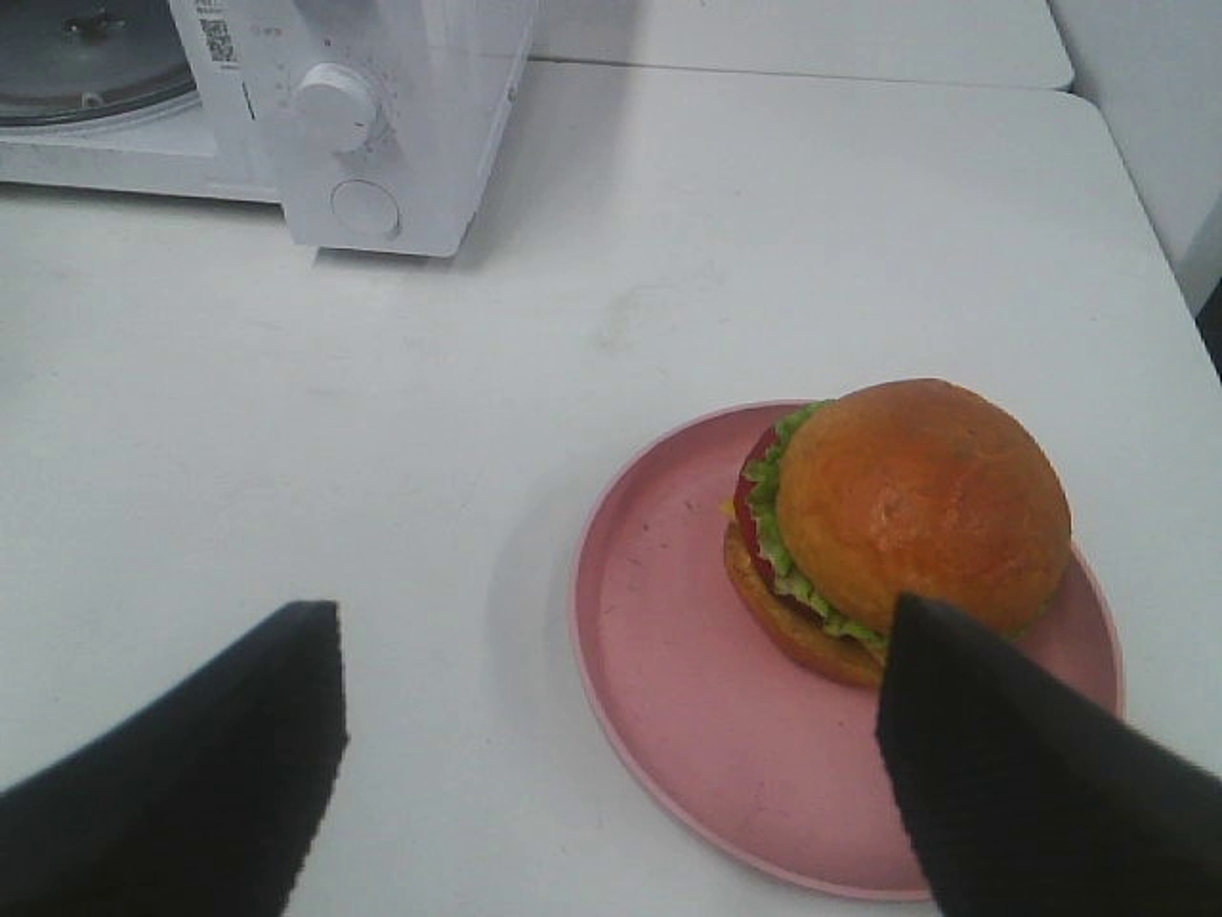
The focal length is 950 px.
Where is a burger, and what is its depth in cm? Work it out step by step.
Position in the image: (900, 516)
Edge pixels: (733, 583), (1053, 468)
Span in the image = √((1053 − 733)² + (583 − 468)²) = 340 px
Real span ≈ 12.3 cm
Depth = focal length × real span ÷ span in the image = 950 × 12.3 ÷ 340 = 34.4 cm
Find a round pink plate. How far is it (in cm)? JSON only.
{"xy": [657, 650], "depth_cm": 37.9}
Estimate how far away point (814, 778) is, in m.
0.347
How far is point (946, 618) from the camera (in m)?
0.109
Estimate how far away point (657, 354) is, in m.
0.500
